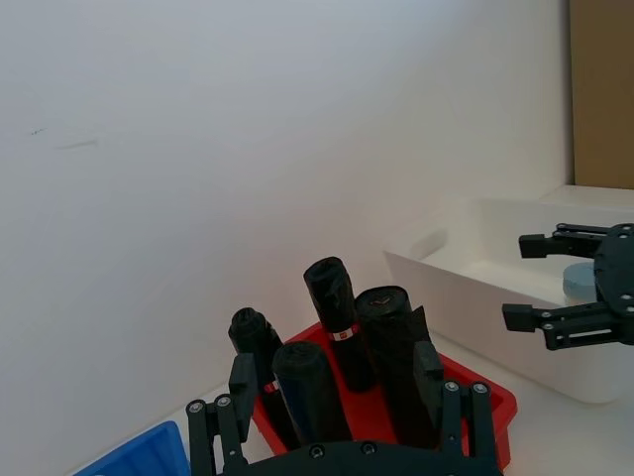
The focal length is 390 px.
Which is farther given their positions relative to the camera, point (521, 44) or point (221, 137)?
point (521, 44)

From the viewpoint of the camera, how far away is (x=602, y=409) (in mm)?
354

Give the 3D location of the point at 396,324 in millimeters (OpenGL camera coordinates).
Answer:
(61, -72, -306)

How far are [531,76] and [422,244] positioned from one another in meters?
0.428

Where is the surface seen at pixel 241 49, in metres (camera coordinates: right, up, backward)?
(-0.096, 0.225, -0.478)

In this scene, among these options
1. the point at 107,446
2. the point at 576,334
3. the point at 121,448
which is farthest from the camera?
the point at 107,446

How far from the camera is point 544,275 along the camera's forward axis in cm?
54.4

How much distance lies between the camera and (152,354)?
1.608ft

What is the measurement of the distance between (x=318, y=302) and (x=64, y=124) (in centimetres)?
32.6

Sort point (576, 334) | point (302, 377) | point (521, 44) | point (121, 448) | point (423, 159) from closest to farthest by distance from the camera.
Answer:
1. point (576, 334)
2. point (302, 377)
3. point (121, 448)
4. point (423, 159)
5. point (521, 44)

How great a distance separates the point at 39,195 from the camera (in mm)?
406

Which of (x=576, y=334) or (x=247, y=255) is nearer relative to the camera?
(x=576, y=334)

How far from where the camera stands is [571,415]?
1.176 ft

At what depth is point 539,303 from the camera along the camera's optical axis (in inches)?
13.37

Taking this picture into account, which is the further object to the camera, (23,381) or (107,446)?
(107,446)

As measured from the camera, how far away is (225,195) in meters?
0.501

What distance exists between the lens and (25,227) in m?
0.405

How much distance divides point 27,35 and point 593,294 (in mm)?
618

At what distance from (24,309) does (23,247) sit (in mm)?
69

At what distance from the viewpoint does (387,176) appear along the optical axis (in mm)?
618

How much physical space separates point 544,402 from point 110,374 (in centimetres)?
48.2

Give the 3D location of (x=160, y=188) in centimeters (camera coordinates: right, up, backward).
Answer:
(-18.8, 5.2, -46.3)

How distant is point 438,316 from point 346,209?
206mm
